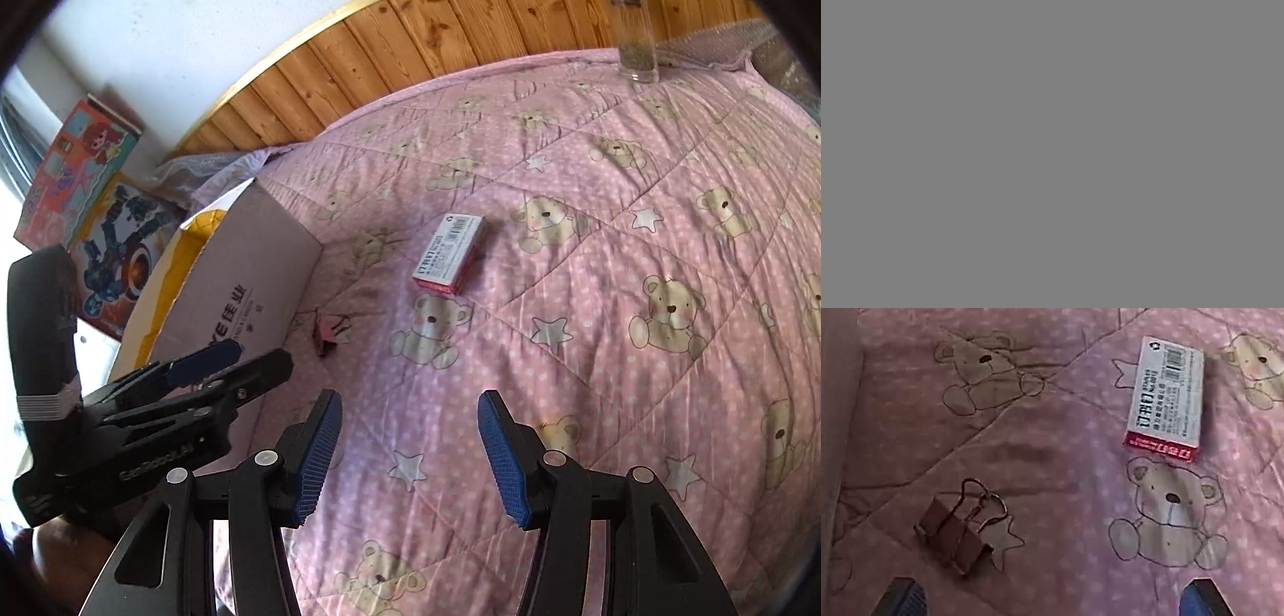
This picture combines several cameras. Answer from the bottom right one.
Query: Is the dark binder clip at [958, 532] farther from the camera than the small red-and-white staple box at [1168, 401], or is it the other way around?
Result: The small red-and-white staple box.
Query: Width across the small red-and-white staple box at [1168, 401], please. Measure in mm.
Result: 38 millimetres.
